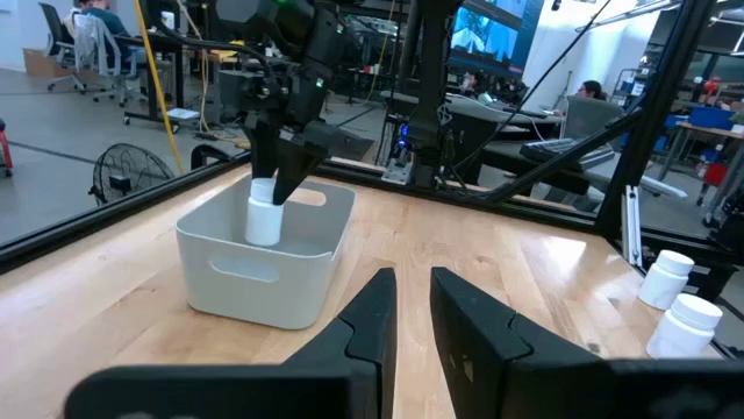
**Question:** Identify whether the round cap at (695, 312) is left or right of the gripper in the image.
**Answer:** right

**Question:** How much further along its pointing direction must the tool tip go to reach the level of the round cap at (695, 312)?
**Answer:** around 21.0cm

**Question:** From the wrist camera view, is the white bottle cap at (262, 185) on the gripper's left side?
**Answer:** yes

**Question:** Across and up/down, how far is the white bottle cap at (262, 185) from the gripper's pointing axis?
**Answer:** 13.8cm to the left; 5.9cm down

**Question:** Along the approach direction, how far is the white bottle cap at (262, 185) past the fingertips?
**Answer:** around 30.9cm

